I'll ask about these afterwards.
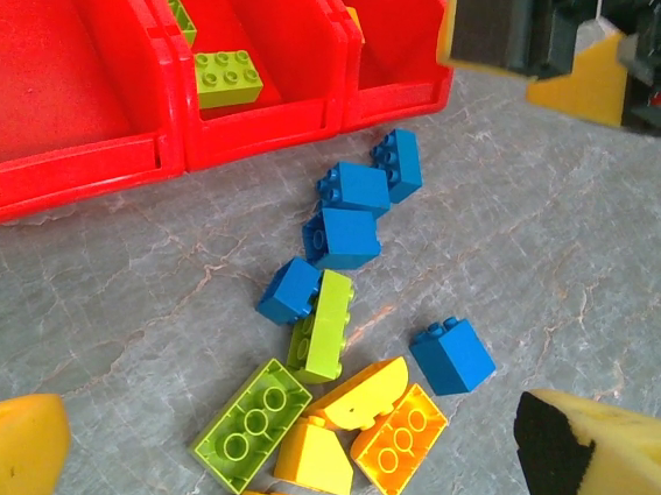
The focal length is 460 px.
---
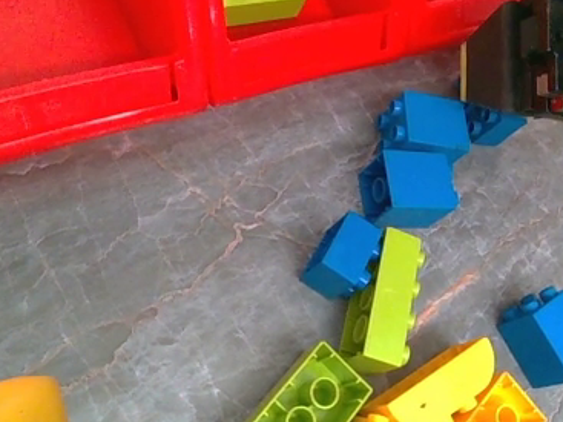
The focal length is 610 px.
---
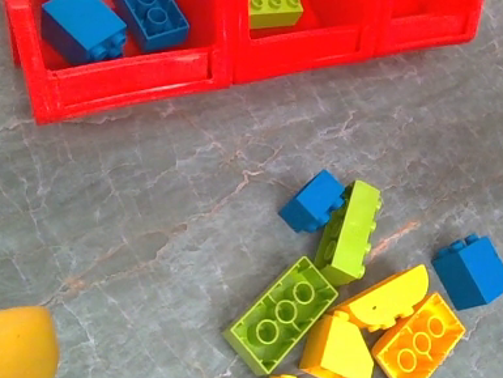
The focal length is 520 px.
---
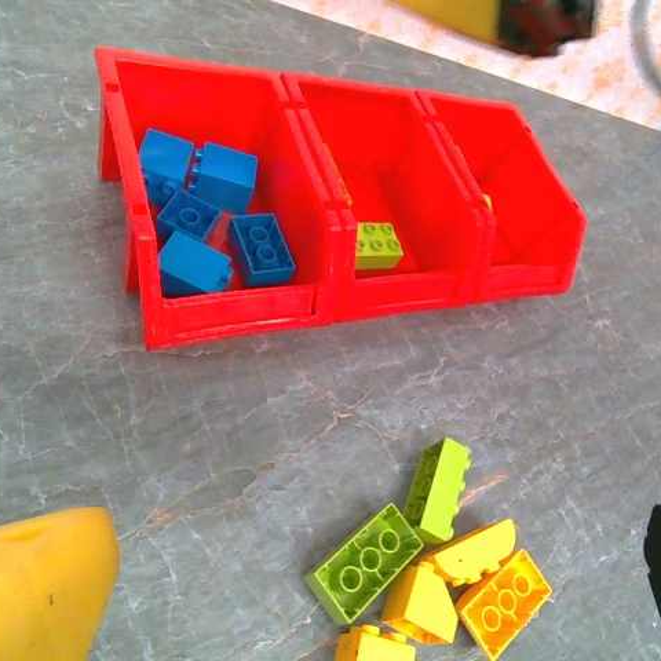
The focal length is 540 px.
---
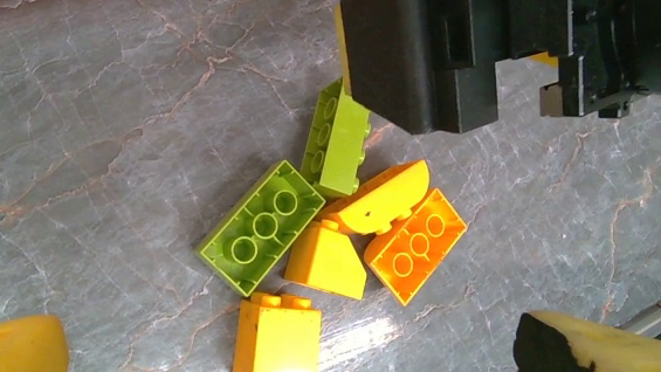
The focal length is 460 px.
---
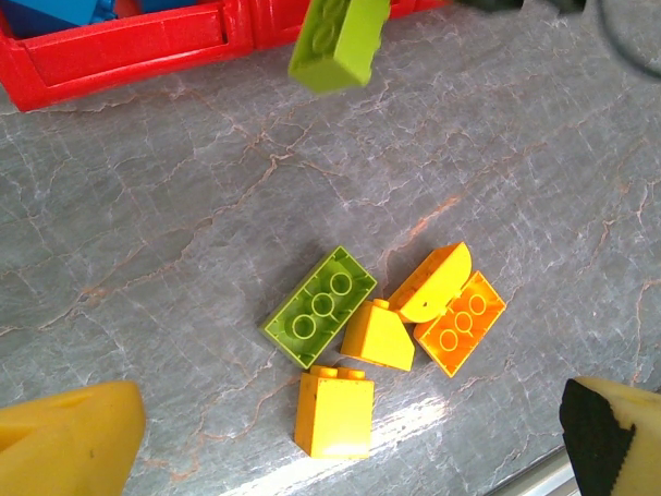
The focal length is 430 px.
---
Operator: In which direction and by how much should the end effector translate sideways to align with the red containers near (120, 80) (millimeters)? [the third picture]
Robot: 105 mm left
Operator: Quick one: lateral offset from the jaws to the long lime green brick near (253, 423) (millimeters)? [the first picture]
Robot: 18 mm left
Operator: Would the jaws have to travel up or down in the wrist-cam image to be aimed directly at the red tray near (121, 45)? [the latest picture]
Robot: Up
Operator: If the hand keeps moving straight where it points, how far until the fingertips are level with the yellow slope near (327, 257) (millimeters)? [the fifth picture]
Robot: 116 mm
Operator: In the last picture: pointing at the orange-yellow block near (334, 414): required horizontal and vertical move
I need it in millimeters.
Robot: 7 mm left, 101 mm down
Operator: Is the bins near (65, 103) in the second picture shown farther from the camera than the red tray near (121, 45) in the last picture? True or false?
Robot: True
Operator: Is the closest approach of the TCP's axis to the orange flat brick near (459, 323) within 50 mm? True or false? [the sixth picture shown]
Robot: False
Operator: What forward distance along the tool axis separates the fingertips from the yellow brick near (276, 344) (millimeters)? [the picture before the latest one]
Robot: 85 mm
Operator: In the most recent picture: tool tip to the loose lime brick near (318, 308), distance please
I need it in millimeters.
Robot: 152 mm
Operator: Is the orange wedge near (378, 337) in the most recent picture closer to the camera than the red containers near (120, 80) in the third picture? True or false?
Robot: True
